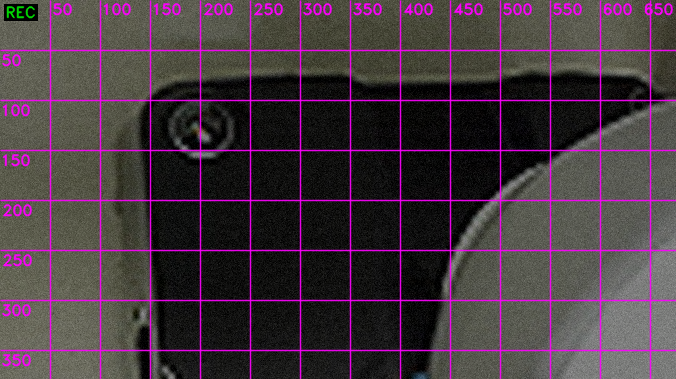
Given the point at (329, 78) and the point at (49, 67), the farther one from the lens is the point at (49, 67).
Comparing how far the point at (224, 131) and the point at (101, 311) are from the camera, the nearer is the point at (224, 131).
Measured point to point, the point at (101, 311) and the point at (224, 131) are 357 mm apart.
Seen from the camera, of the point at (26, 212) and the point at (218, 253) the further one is the point at (26, 212).
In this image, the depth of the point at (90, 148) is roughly 724 mm.
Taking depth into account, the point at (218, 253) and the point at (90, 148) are 379 mm apart.
